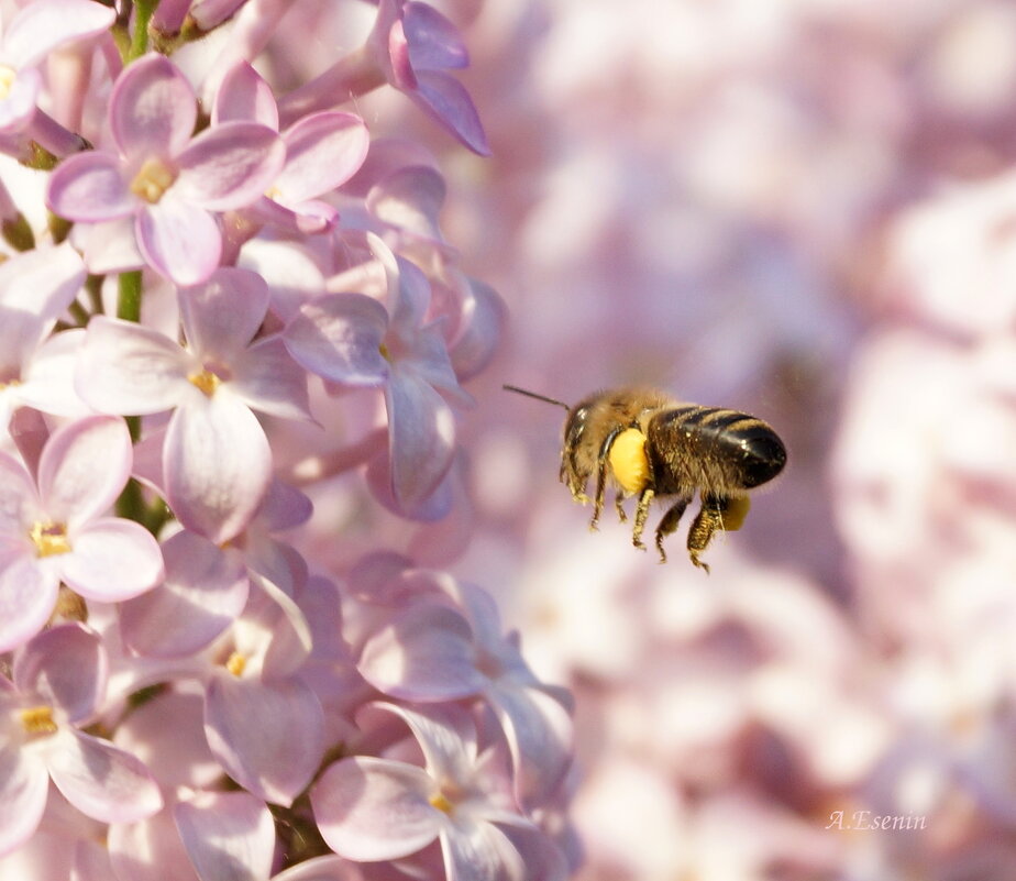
Depth to the pale purple petal located at <216, 465>, please. (in centimetres)

11.3 cm

What length does the bee located at <666, 460> have in centimetres?

1.7 cm

Guess how far the bee located at <666, 460> is from the lens. (in centimetres)

13.8 cm

How much is the distance from the pale purple petal located at <216, 465> to the bee located at <666, 460> in centimetres?

3.5 cm

